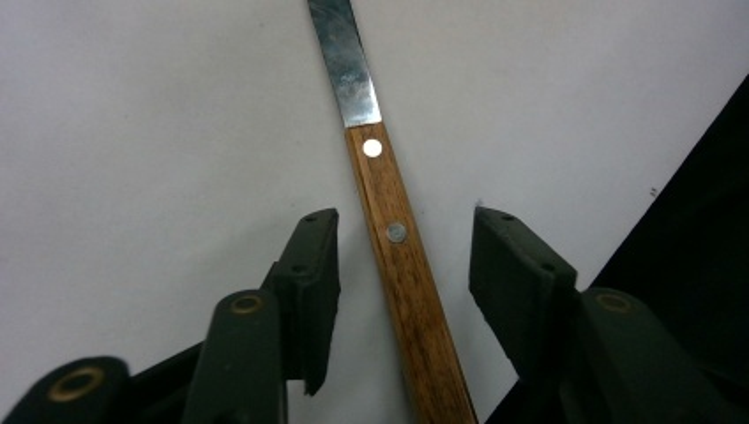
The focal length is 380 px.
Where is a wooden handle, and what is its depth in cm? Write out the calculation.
Pixel: (435, 380)
Edge pixels: (384, 283), (429, 269)
Size in pixels = sqrt((429 - 384)^2 + (283 - 269)^2) = 47 px
Real size ≈ 1.4 cm
Depth = focal length * real size / size in pixels = 380 * 1.4 / 47 = 11.3 cm
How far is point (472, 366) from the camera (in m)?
0.119
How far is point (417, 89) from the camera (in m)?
0.135
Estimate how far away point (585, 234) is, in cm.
12.9
